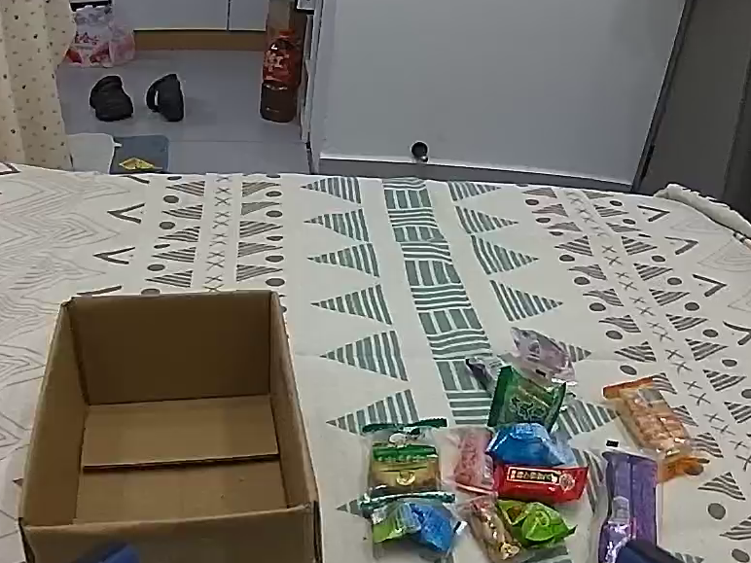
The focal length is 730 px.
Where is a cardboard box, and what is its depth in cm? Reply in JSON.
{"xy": [169, 441], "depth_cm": 49.8}
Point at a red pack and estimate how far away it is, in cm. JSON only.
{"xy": [553, 485], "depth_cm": 49.3}
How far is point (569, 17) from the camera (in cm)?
162.7
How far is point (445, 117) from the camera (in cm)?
179.6
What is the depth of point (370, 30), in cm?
161.9
